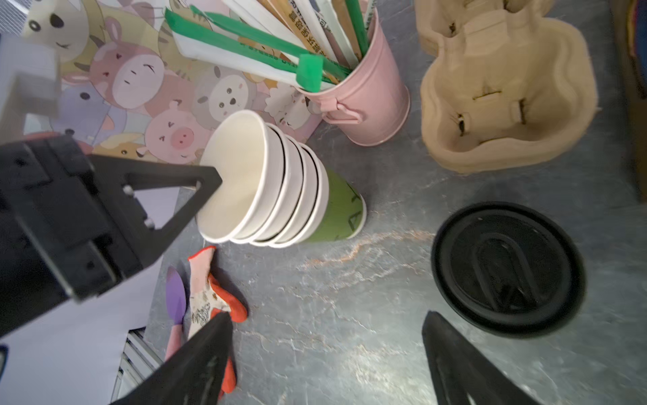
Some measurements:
[request] Which way, and how far, should the hand shift sideways to be centered on the green bottom cup at <344, 217>?
[reply] Right by 1.8 centimeters.
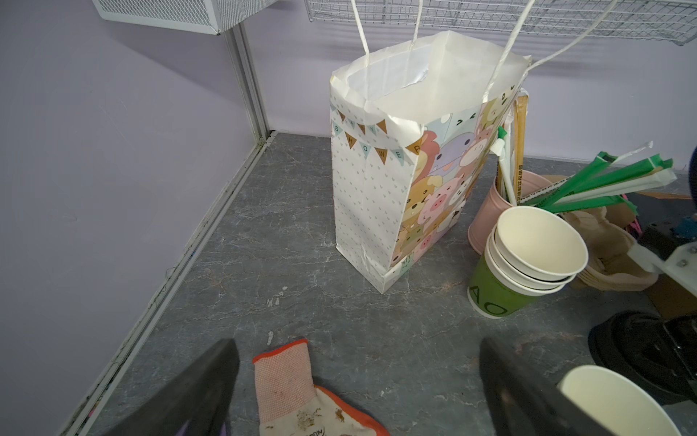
[request] Which way, and how far, should the hand shift sideways to be centered on the gift bag at <422, 99>?
[reply] Right by 10.7 centimeters.
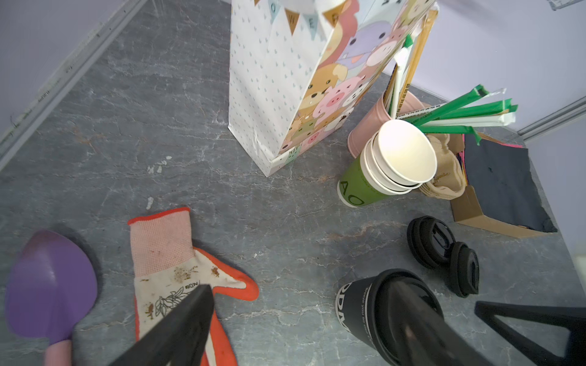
[request] Which way, and how far, should the hand shift sideways to be centered on the purple scoop at <52, 288>?
[reply] Left by 26.3 centimeters.
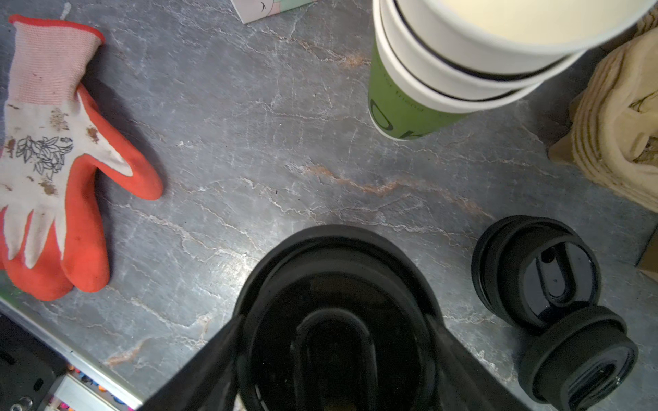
[request] Which way, and how far, should the hand shift sideways to be centered on the glove at <62, 141>?
[reply] Left by 22.3 centimeters.
